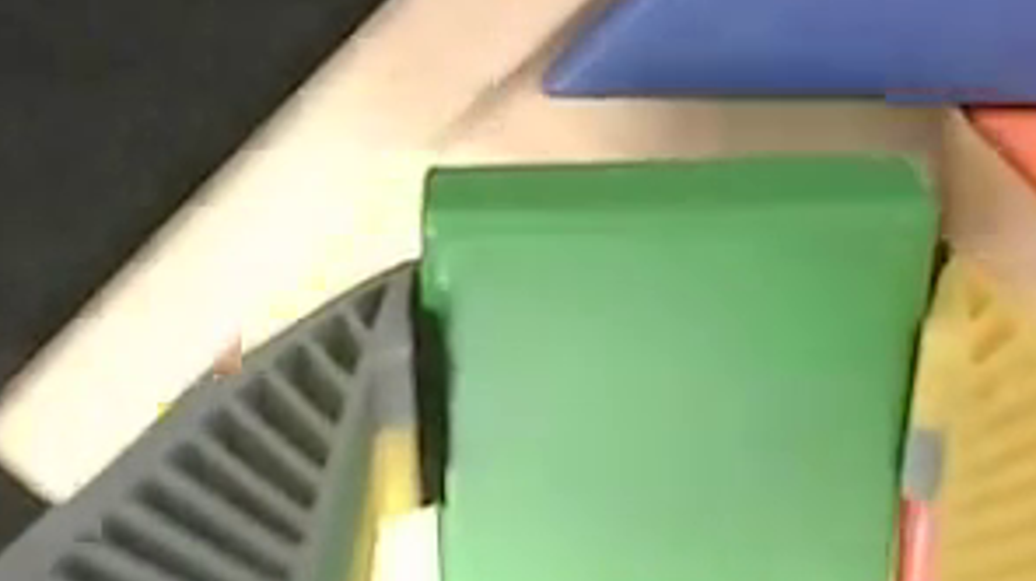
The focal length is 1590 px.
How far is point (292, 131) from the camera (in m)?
0.13
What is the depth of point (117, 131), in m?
0.14
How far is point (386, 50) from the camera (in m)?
0.13
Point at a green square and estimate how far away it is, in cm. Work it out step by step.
Position in the image: (680, 341)
Edges: (449, 390), (907, 373)
Apparent size = √((907 − 449)² + (390 − 373)²) = 458 px
Physical size ≈ 3.4 cm
Depth = focal length × physical size / apparent size = 1590 × 3.4 / 458 = 11.8 cm
